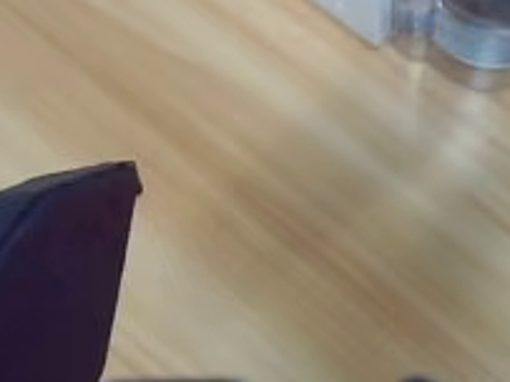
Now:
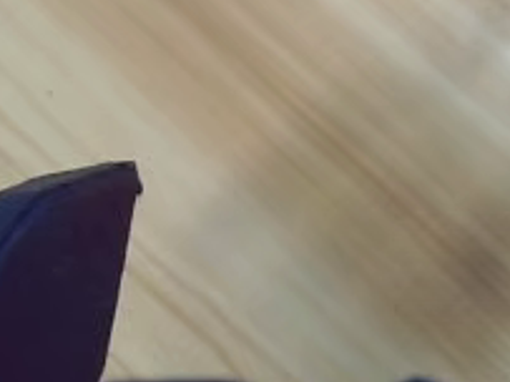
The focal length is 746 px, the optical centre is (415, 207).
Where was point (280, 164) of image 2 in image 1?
[254, 262]
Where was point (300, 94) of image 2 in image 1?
[268, 198]
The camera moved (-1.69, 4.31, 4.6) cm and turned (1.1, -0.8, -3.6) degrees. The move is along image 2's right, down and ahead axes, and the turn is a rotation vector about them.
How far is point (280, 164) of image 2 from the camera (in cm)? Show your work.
In image 1: (254, 262)
Lens distortion: small
Without the rotation = (254, 262) rotated by (-1.1, 0.8, 3.6) degrees = (261, 266)
Shift in y = 266 − 164 = 102 px
Pixels from centre = 266 − 207 = 59 px
Depth = (focal length × move down − pixels from centre × move ahead) ÷ shift = (746 × 4.31 − 59 × 4.6) ÷ 102 = (3215.26 − 271.4) ÷ 102 = 2943.86 ÷ 102 = 28.9 cm
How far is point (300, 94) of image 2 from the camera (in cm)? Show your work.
In image 1: (268, 198)
Lens distortion: small
Without the rotation = (268, 198) rotated by (-1.1, 0.8, 3.6) degrees = (279, 203)
Shift in y = 203 − 94 = 109 px
Pixels from centre = 203 − 207 = -4 px
Depth = (focal length × move down − pixels from centre × move ahead) ÷ shift = (746 × 4.31 − (-4) × 4.6) ÷ 109 = (3215.26 − (-18.4)) ÷ 109 = 3233.66 ÷ 109 = 29.7 cm
